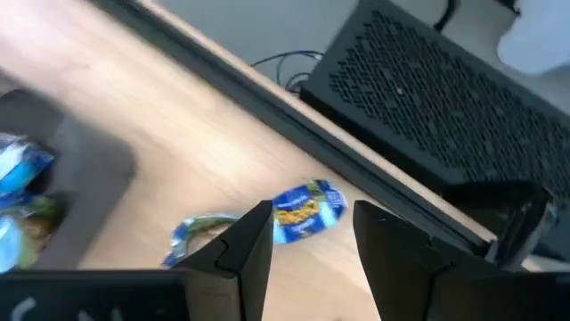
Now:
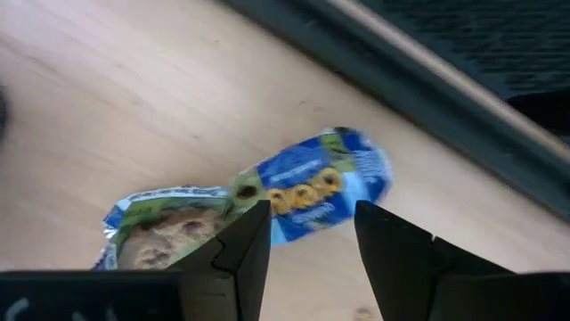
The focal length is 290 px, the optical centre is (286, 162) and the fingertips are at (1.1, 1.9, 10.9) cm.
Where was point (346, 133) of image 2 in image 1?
[320, 182]
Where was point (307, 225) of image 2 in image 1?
[300, 232]
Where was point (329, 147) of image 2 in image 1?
[311, 189]
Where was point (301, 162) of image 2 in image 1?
[295, 197]
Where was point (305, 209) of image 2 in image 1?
[299, 223]
